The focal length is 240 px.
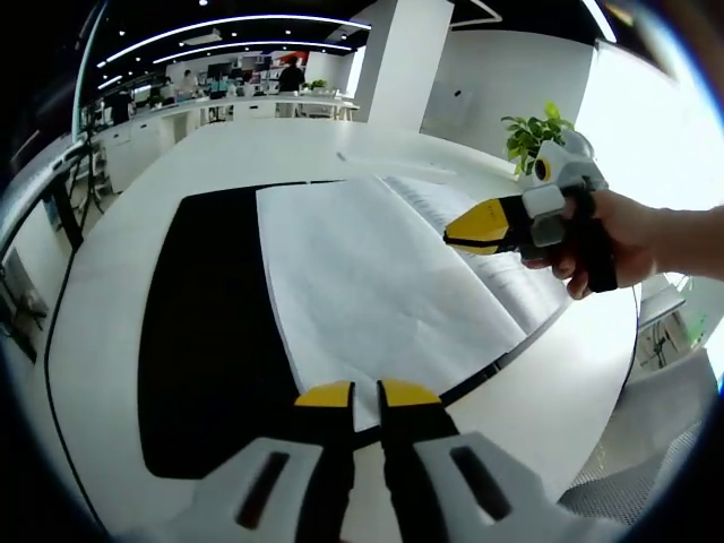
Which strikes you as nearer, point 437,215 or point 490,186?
point 437,215

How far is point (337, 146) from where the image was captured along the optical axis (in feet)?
1.672

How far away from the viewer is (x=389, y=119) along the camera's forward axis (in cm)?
247.7

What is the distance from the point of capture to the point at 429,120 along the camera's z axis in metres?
3.036

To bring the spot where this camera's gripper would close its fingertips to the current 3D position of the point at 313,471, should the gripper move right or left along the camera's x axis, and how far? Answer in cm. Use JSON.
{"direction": "left", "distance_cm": 1.7}

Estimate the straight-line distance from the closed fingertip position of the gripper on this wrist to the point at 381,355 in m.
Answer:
0.033

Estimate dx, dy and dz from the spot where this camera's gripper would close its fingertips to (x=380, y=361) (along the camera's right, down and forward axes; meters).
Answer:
(0.006, -0.002, 0.029)

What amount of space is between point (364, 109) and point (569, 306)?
116.02 inches

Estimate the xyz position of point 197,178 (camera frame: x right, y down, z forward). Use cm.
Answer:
(-27.4, -15.3, 29.7)

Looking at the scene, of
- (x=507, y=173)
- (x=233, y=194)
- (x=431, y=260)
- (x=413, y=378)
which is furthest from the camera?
(x=507, y=173)

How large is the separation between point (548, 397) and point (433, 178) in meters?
0.441

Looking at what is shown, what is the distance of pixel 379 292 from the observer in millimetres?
186

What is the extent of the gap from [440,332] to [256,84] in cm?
497.2

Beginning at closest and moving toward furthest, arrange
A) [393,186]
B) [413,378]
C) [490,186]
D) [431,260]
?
[413,378], [431,260], [393,186], [490,186]

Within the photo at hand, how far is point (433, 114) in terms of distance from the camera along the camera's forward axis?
2922 mm

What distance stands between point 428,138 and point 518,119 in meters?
0.427

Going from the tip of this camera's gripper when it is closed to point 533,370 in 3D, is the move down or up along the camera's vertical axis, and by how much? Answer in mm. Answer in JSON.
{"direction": "down", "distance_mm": 27}

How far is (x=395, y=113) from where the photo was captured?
2.447 metres

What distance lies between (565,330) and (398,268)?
214mm

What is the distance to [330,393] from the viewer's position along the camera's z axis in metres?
0.091

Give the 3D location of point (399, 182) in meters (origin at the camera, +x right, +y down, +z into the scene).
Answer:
(0.053, -0.137, 0.345)

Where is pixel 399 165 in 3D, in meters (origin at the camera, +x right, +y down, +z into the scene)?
(0.073, -0.226, 0.470)

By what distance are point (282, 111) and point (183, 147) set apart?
4.050 meters

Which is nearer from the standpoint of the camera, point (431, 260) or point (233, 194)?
point (431, 260)

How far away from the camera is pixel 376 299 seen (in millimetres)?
181

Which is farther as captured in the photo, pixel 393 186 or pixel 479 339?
pixel 393 186

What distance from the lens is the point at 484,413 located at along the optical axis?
12.7cm
